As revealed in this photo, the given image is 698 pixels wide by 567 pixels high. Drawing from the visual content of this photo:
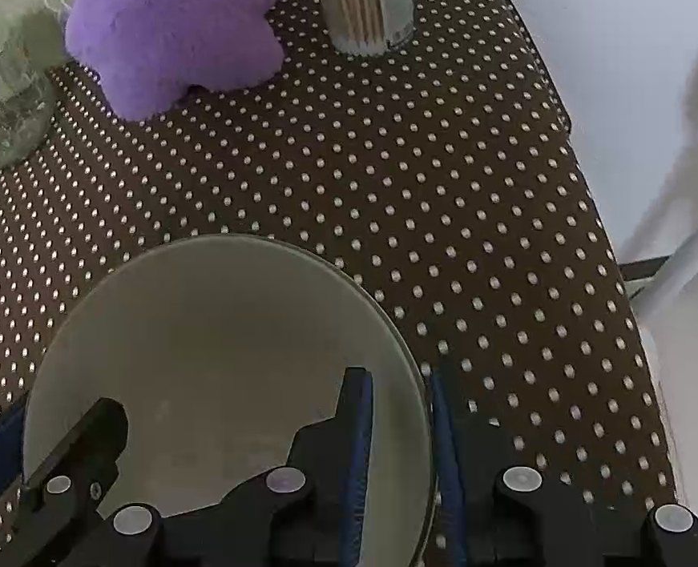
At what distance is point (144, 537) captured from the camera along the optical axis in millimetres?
67

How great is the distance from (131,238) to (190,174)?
0.157 ft

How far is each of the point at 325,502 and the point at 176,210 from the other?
0.21 meters

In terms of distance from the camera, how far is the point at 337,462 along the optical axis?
0.293ft

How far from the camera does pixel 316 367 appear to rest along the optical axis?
0.15 meters

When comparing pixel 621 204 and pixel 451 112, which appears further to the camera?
pixel 621 204

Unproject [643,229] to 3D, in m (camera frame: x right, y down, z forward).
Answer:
(0.481, -0.085, 0.707)

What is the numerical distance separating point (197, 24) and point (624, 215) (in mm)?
671

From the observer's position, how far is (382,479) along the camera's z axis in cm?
12.4

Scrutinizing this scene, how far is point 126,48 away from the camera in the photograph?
0.779 feet

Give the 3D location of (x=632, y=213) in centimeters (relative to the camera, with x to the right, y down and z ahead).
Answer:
(43.3, -10.5, 66.3)

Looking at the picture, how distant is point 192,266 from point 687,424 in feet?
3.22

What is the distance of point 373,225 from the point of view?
0.23 meters

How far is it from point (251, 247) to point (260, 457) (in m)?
0.07

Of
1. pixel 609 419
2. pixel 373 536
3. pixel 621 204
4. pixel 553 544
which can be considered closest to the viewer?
pixel 553 544

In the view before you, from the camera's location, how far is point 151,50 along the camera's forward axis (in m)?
0.24

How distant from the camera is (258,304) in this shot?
153 mm

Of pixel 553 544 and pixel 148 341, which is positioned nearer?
pixel 553 544

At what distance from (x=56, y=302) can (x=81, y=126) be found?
142mm

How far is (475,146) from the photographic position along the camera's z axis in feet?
0.78

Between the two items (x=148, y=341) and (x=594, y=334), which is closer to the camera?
(x=148, y=341)

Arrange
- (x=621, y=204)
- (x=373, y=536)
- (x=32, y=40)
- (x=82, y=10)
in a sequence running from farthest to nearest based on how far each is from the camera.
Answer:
(x=621, y=204) → (x=32, y=40) → (x=82, y=10) → (x=373, y=536)

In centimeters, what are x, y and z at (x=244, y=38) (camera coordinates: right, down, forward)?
(-6.2, -13.7, 25.0)
